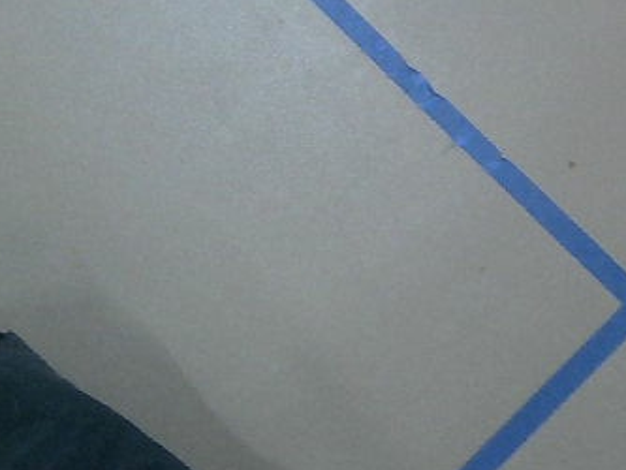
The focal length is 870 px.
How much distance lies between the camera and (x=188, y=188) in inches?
14.12

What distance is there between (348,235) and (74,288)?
0.360 ft

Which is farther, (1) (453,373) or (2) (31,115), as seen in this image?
(2) (31,115)

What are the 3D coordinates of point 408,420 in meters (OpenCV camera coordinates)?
(0.036, 0.069, 0.322)

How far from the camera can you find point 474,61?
35.0 centimetres

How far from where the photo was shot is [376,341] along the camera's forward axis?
0.331 meters

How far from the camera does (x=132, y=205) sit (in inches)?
14.20

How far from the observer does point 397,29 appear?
35.9cm

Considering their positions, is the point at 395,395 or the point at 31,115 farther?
the point at 31,115

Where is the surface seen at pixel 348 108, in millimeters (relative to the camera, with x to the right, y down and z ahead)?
(15, -51, 355)

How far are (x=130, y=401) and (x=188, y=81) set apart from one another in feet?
0.430

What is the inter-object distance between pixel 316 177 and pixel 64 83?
0.114m

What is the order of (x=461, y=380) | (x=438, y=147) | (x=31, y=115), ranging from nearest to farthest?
(x=461, y=380), (x=438, y=147), (x=31, y=115)

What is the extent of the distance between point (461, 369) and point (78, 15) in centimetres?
21.9

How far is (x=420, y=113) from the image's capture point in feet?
1.146

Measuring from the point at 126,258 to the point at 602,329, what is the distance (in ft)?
0.615

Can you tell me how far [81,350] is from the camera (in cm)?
34.9

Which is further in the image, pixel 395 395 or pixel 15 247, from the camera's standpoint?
pixel 15 247

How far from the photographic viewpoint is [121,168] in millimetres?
366

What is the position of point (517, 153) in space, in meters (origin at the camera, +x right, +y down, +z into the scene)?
(0.081, -0.033, 0.338)

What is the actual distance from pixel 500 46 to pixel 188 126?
5.17 inches

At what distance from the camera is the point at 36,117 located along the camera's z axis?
0.377 metres

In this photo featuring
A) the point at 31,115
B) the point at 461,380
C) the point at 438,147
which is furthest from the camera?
the point at 31,115
